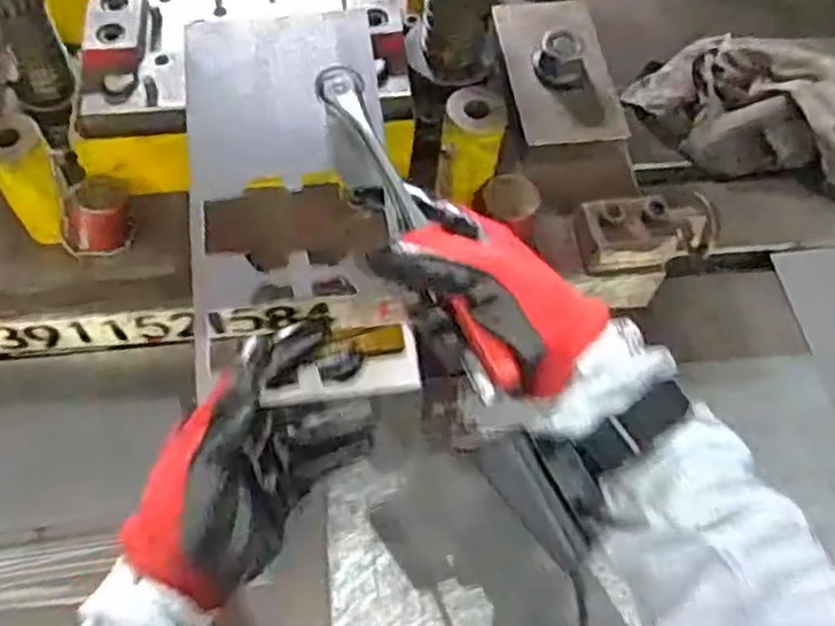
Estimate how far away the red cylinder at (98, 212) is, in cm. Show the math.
Opposite edges: (98, 177), (98, 255)
Physical size ≈ 5.5 cm
Size in pixels = 255 − 177 = 78 px
Focal length ≈ 810 px
Depth = focal length × physical size ÷ size in pixels = 810 × 5.5 ÷ 78 = 57.1 cm
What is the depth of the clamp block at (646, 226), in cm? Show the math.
Opposite edges: (576, 243), (718, 220)
Physical size ≈ 10.0 cm
Size in pixels = √((718 − 576)² + (243 − 220)²) = 144 px
Depth = focal length × physical size ÷ size in pixels = 810 × 10.0 ÷ 144 = 56.2 cm
